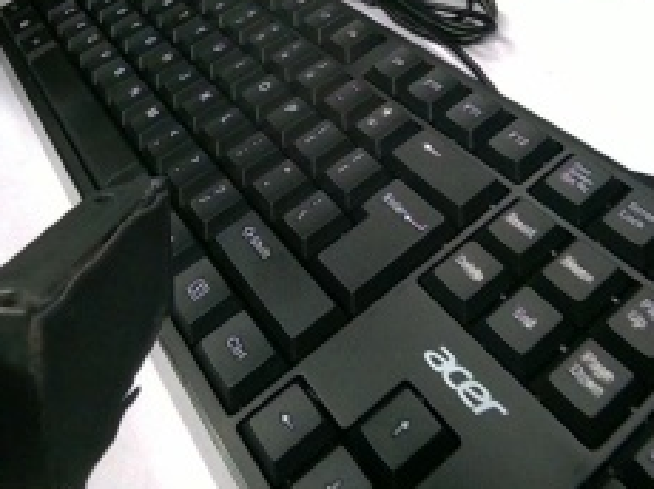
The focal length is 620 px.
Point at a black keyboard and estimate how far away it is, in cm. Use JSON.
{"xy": [425, 348], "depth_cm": 15.0}
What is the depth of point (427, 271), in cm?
16.5
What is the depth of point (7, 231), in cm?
23.5
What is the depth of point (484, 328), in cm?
14.7
